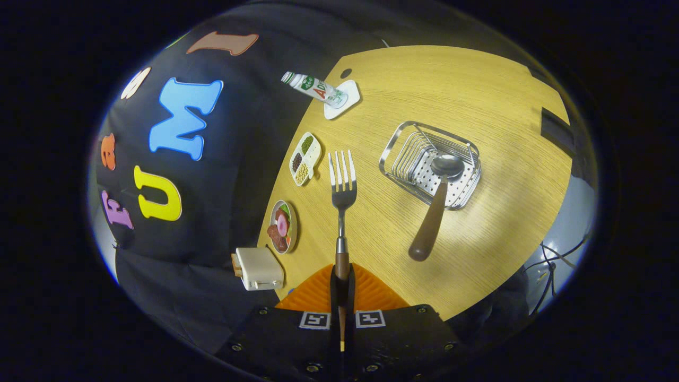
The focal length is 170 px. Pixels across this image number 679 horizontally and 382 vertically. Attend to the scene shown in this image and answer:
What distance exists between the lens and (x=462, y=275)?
178mm

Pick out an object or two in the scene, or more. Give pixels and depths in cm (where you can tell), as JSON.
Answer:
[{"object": "orange ribbed plate", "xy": [318, 292], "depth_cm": 9.3}, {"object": "wire cutlery holder", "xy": [425, 163]}, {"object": "fork", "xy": [342, 185]}, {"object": "wooden tabletop", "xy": [477, 90]}, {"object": "spoon", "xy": [436, 204], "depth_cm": 11.7}]

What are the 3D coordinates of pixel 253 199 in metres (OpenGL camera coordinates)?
(-0.420, -0.007, -0.727)

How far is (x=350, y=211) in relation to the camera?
356mm

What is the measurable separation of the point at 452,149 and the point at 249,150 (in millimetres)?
693

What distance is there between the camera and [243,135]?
1.845 feet

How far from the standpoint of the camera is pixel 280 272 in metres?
0.522

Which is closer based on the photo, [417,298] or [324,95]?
[417,298]

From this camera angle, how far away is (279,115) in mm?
605

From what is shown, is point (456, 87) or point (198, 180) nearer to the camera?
point (456, 87)

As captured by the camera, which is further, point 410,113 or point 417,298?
point 410,113

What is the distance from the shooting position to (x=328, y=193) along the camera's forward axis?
42.4 cm

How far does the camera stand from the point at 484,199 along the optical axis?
18.2cm

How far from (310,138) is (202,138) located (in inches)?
17.51

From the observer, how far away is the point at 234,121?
20.17 inches

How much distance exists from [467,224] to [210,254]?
1.095 metres

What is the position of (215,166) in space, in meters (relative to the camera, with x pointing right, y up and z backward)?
(-0.524, 0.147, -0.553)

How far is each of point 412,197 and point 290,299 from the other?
0.240 m
